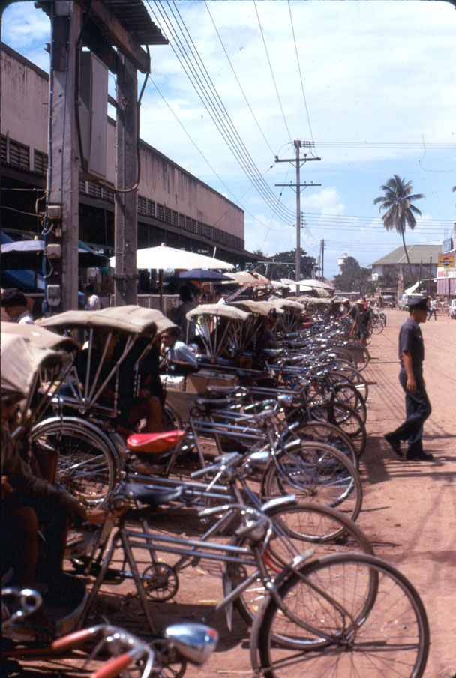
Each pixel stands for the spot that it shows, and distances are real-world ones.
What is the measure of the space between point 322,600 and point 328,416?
4004mm

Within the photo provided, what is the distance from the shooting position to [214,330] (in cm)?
832

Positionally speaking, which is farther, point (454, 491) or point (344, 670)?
point (454, 491)

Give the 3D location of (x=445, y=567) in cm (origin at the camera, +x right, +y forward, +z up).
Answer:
(152, 495, -160)

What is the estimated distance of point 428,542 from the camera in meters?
5.48

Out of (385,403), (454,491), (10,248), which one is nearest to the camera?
(454,491)

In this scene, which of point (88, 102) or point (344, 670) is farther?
point (88, 102)

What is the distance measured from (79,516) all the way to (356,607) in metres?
1.44

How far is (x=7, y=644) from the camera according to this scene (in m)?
3.33

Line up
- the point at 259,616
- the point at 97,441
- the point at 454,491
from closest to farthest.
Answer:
the point at 259,616, the point at 97,441, the point at 454,491

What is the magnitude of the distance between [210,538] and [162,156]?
1072 inches

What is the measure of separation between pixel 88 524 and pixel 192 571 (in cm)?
142

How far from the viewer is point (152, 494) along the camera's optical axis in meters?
3.23

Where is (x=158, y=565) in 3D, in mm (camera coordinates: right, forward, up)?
(-375, 3820, -1224)

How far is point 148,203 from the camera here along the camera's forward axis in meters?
27.0

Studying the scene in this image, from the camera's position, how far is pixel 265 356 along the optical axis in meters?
9.02

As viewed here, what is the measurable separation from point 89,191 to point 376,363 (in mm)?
9614

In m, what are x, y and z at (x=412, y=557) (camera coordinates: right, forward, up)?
(1.34, 5.14, -1.59)

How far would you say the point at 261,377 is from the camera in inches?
297

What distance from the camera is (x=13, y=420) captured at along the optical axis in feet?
11.1

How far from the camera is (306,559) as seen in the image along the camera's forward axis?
3.00 metres

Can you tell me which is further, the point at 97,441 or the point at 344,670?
the point at 97,441

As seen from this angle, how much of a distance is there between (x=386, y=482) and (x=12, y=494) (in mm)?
4630
